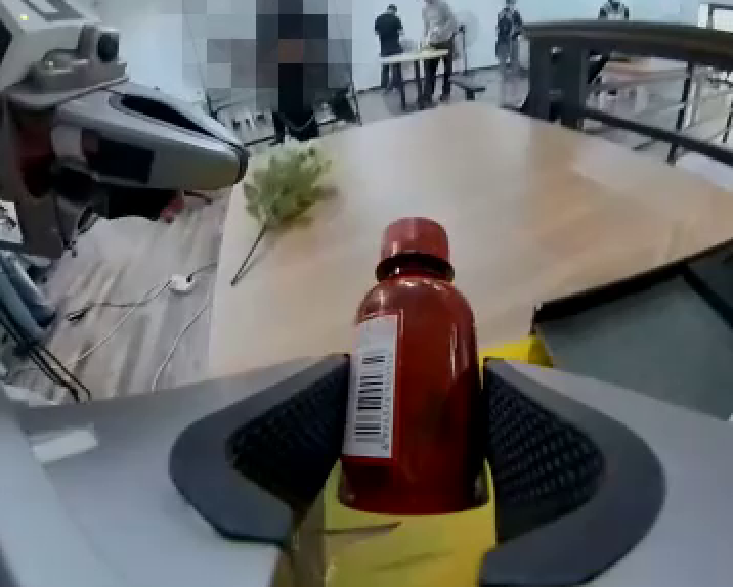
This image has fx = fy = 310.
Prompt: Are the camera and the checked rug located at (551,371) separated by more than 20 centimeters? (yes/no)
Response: I can't spot any checked rug.

